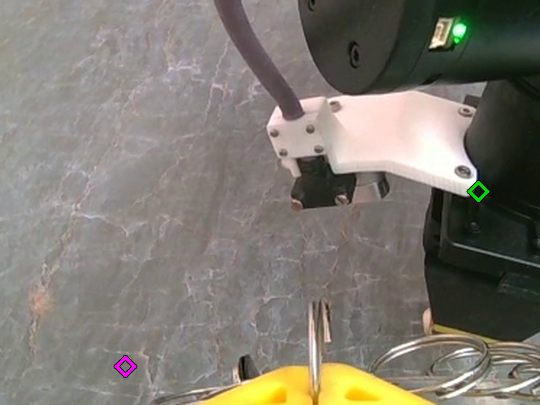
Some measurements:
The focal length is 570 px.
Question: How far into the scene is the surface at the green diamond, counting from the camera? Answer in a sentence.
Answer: The z-distance from the camera to the surface at the green diamond is 19.5 centimetres.

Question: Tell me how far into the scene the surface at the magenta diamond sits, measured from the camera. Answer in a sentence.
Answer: In this image, the depth of the surface at the magenta diamond is roughly 30.2 centimetres.

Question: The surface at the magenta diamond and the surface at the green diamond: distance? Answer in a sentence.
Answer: The segment joining the surface at the magenta diamond and the surface at the green diamond has a length of 20.2 centimetres.

